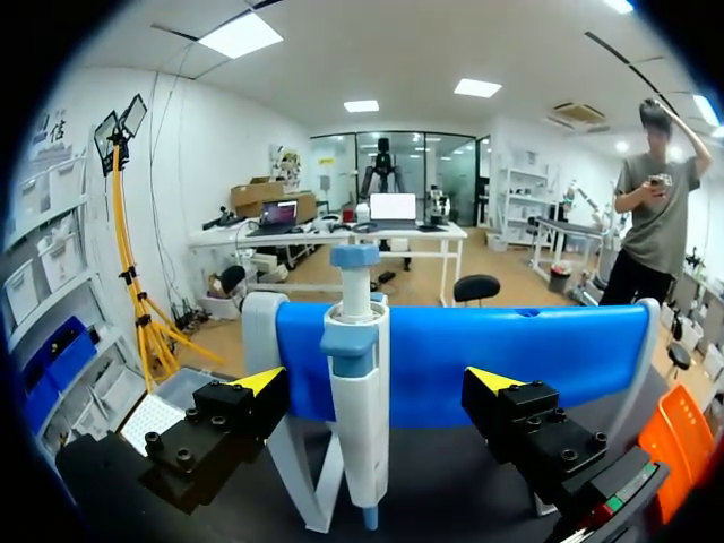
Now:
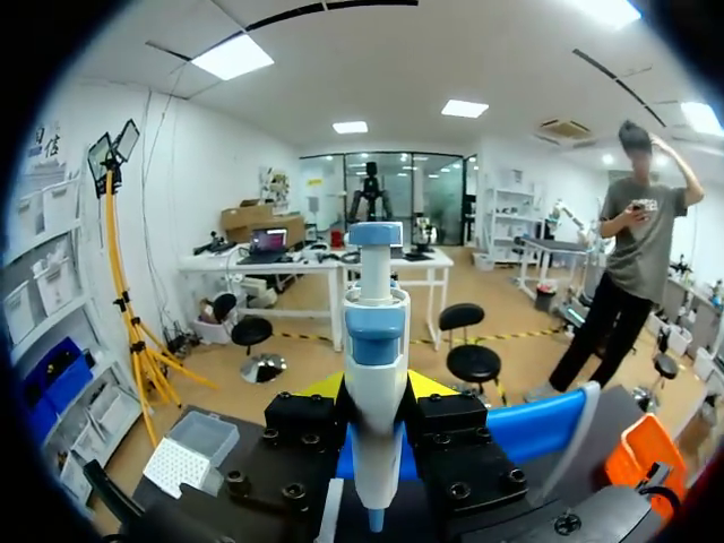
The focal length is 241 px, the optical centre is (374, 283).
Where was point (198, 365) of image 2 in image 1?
[206, 341]
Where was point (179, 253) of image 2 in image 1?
[188, 229]
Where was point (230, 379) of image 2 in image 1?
[237, 354]
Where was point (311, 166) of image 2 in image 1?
[322, 146]
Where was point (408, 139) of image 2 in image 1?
[421, 119]
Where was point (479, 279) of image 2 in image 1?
[492, 259]
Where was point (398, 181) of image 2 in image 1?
[411, 161]
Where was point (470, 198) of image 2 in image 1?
[483, 180]
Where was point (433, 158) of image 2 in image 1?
[446, 139]
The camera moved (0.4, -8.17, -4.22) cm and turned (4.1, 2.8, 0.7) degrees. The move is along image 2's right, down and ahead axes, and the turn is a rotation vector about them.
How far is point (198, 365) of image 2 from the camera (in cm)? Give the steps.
In image 1: (206, 341)
Lens distortion: too large to triangulate
Depth: about 155.4 cm
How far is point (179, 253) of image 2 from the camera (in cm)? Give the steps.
In image 1: (188, 229)
Lens distortion: too large to triangulate
Depth: about 188.3 cm
